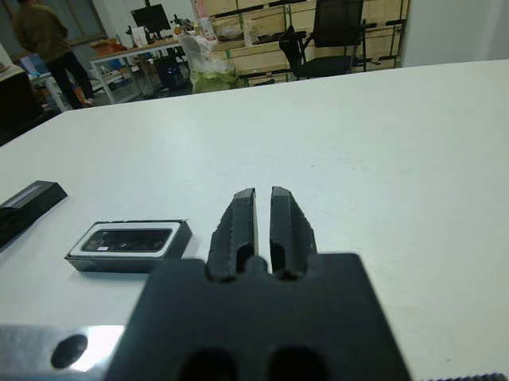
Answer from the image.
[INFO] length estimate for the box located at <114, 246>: 10.8 cm
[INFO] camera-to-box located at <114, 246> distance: 21.9 cm
